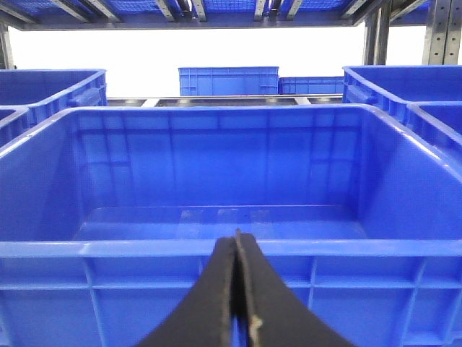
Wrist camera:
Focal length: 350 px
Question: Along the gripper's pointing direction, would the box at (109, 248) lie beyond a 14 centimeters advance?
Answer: no

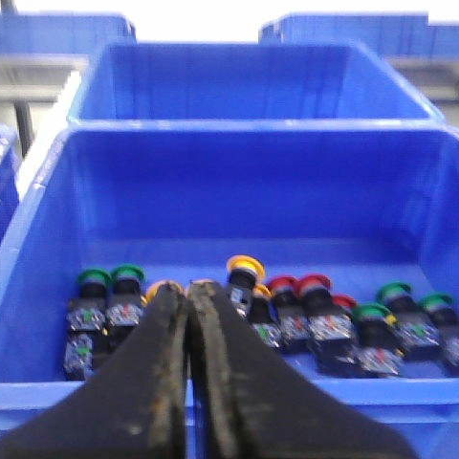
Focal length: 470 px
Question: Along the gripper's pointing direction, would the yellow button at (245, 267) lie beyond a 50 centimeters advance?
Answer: no

